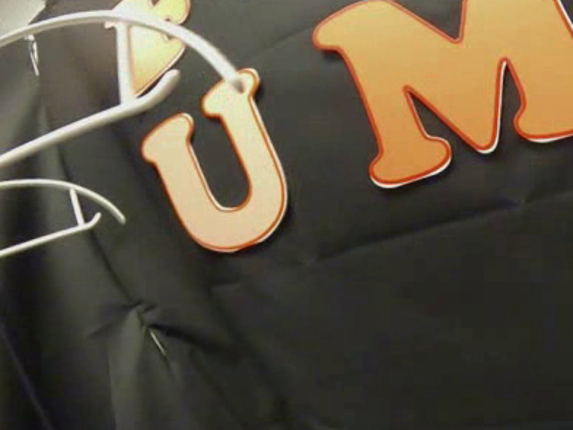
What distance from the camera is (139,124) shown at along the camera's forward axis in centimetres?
92.3

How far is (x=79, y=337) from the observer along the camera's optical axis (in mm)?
938

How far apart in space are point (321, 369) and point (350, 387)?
2.65 inches

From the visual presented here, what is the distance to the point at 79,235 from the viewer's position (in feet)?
3.391

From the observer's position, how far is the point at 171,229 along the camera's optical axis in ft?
3.064

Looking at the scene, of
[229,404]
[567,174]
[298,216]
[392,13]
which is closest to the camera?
[567,174]

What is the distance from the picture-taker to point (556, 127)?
1.754 ft

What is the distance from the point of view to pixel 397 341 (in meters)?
0.703

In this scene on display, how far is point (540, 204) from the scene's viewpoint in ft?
1.836

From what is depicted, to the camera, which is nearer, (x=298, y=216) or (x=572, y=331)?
(x=572, y=331)

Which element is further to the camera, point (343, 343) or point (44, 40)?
point (44, 40)

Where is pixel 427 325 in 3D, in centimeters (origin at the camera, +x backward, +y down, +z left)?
(-67.2, 19.0, -21.6)

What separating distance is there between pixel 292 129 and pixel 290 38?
0.177 meters

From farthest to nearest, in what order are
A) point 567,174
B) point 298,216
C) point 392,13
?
point 298,216 > point 392,13 > point 567,174

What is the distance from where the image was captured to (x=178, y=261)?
95.4 centimetres

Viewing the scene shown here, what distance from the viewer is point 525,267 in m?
0.580

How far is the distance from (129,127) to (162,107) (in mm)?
110

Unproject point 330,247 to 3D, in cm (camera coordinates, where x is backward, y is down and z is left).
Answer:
(-73.9, 5.7, -6.9)

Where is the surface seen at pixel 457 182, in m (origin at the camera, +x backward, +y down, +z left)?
(-0.613, -0.056, -0.231)

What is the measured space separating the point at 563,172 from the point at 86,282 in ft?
3.179

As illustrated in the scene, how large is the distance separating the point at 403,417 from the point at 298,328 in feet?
0.865

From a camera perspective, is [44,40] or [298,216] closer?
[298,216]

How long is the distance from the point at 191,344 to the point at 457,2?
0.929m
